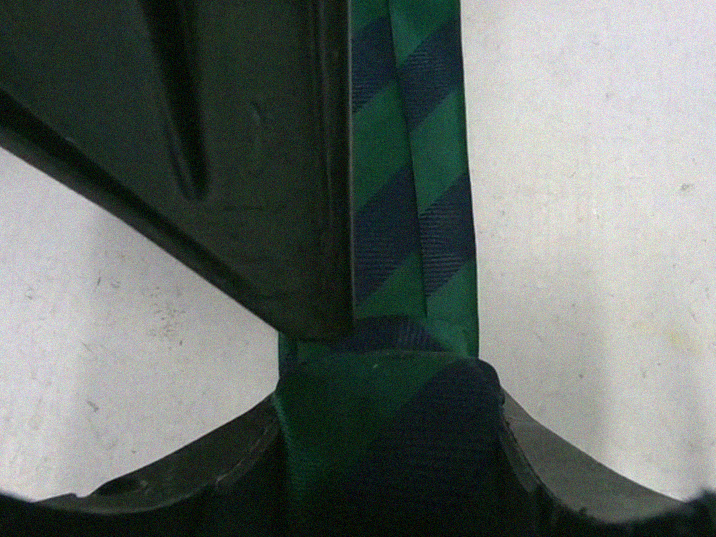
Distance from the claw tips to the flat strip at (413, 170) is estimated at 6 cm.
